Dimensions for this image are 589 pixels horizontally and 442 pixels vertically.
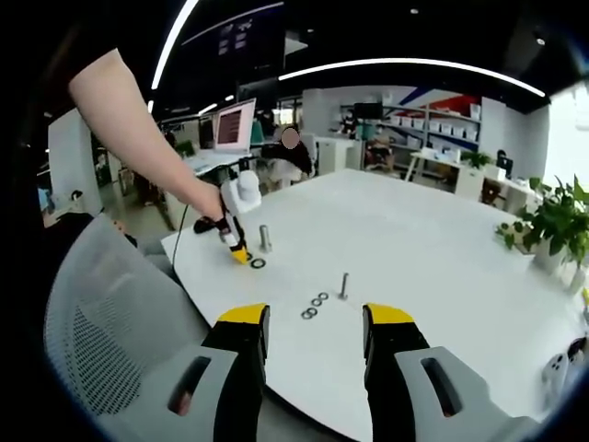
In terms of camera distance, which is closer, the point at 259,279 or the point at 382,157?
the point at 259,279

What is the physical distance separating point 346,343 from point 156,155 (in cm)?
41.0

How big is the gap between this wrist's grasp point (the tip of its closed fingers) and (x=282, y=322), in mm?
207

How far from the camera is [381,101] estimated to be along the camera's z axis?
443.0 cm

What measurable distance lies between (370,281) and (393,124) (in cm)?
533.8

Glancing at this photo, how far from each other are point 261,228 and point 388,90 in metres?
5.699

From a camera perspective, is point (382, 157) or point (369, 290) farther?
point (382, 157)

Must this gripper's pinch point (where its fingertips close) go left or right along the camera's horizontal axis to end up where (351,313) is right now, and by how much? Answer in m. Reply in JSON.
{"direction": "right", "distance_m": 0.062}

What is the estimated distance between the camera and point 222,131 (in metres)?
0.861

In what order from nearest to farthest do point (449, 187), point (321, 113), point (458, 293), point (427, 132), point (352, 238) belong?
point (458, 293)
point (352, 238)
point (449, 187)
point (427, 132)
point (321, 113)

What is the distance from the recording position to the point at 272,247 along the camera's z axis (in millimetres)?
489

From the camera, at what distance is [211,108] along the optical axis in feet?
14.111

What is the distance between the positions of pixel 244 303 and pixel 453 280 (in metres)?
0.455

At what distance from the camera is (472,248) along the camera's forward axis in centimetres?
44.9

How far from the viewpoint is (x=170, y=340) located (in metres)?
0.195

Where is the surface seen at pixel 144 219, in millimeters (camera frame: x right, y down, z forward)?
(-2621, -23, 2300)

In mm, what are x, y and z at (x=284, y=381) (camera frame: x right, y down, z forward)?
(-33, 218, 197)

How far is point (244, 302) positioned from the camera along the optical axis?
1.077 ft

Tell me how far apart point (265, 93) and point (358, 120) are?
3095mm

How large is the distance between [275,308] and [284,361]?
0.347ft

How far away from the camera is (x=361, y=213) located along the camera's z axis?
0.669 meters

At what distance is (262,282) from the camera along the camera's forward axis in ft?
1.243

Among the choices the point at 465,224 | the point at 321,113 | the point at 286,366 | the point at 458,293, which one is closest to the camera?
the point at 286,366

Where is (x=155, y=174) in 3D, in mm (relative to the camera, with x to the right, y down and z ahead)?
(-241, -73, 232)

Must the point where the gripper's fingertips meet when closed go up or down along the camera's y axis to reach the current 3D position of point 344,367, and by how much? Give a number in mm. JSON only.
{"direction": "down", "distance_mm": 152}

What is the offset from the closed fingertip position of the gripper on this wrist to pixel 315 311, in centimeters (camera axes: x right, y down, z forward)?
(0.0, 10.2, 18.6)

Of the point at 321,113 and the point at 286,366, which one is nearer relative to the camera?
the point at 286,366
